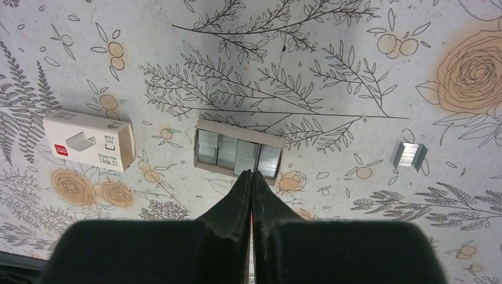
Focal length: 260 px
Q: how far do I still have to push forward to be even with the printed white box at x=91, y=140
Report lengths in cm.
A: 2.7 cm or so.
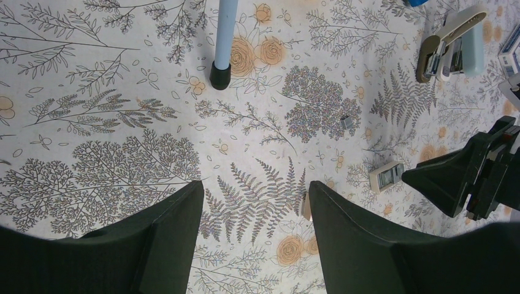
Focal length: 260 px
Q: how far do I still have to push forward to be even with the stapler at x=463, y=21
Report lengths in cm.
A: 28.0 cm or so.
